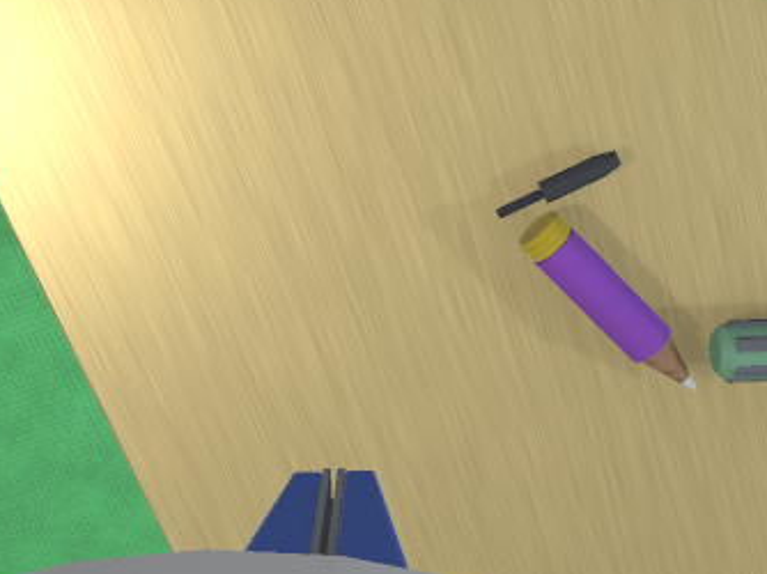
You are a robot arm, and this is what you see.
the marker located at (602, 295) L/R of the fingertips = Right.
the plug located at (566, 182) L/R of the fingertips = Right.
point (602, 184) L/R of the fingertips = Right.
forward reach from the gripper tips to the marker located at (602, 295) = 225 millimetres.
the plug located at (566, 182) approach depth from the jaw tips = 236 millimetres.
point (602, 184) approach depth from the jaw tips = 244 millimetres.
